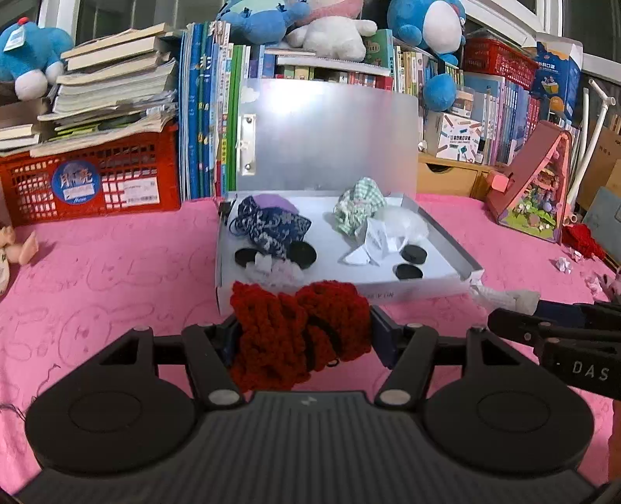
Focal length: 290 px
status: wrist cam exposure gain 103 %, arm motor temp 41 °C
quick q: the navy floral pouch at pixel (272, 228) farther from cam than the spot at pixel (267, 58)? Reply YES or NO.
NO

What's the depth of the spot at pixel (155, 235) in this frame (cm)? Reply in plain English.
Relative to the camera, the spot at pixel (155, 235) sits at a depth of 36.4 cm.

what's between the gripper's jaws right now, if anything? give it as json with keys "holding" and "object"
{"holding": true, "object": "fuzzy dark red fabric item"}

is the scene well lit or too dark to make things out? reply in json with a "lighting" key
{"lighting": "well lit"}

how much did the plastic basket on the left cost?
i can't tell what the basket cost from a photo.

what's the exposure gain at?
the wrist cam exposure gain is at 103 %.

